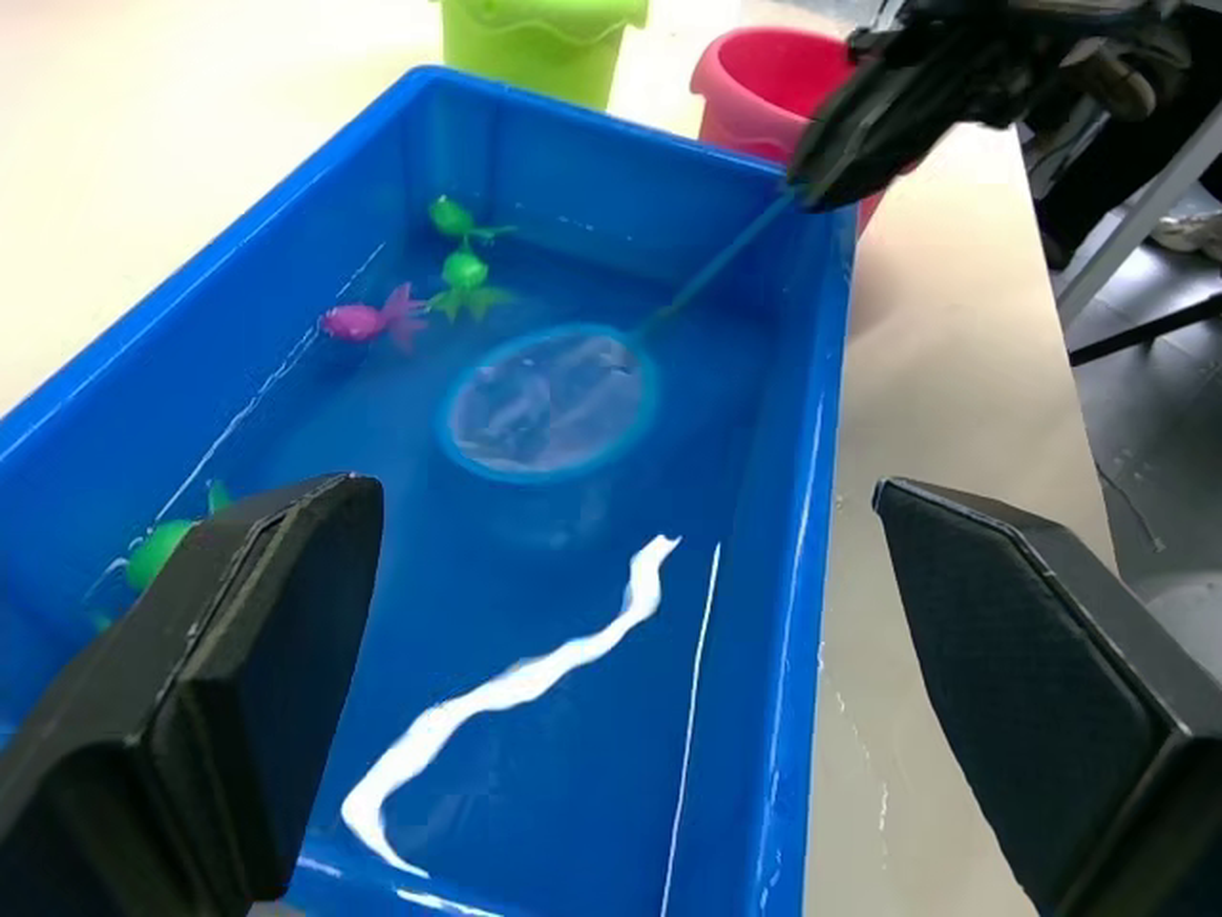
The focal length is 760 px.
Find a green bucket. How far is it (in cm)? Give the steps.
Position in the image: (545, 46)
Endpoints: (443, 54), (617, 54)
Span in the image = 617 - 443 = 174 px
Actual span: about 9.2 cm
Depth = focal length * actual span / span in the image = 760 * 9.2 / 174 = 40.2 cm
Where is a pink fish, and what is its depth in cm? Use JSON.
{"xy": [354, 323], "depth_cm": 27.1}
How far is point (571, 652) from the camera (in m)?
0.215
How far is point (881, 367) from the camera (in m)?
0.357
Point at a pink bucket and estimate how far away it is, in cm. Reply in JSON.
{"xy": [749, 67], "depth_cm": 36.6}
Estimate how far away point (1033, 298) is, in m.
0.430
